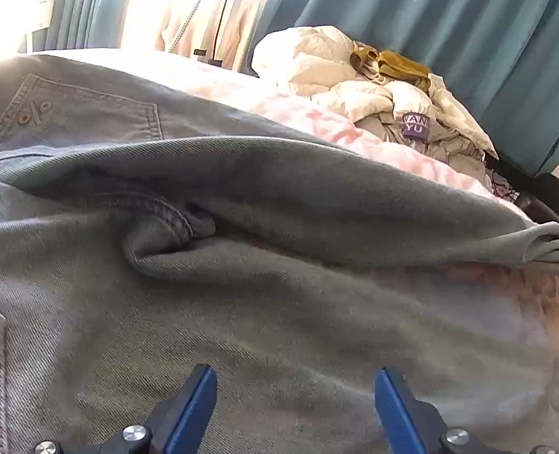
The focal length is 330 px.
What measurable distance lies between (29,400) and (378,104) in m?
1.015

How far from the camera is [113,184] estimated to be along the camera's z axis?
15.7cm

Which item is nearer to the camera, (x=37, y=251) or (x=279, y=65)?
(x=37, y=251)

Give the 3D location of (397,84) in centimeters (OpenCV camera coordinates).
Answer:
(36.3, -47.1, 92.4)

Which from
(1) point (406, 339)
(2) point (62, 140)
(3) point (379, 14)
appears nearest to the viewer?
(1) point (406, 339)

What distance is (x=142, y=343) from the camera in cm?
13.1

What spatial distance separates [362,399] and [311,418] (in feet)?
0.095

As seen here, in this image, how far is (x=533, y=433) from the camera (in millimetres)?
153

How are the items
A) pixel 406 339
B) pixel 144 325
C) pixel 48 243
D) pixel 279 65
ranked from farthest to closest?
pixel 279 65, pixel 406 339, pixel 144 325, pixel 48 243

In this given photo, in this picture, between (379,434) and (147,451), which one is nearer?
(147,451)

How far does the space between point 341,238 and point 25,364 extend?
0.574 feet

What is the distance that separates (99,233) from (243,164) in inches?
3.25

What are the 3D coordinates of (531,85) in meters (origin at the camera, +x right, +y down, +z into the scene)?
(1.227, -0.795, 1.165)

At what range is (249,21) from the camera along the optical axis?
1165 mm

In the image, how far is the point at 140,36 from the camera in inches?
46.96

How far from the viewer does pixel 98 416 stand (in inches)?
3.88

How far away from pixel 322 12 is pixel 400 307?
4.347 ft

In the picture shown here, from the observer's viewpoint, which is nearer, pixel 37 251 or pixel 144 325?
pixel 37 251

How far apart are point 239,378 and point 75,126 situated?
23.4 centimetres

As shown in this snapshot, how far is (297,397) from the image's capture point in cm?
13.2

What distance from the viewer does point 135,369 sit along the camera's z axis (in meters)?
0.121

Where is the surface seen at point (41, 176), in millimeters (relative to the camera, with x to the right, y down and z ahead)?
(-121, -32, 134)

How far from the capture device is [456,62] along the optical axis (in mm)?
1195
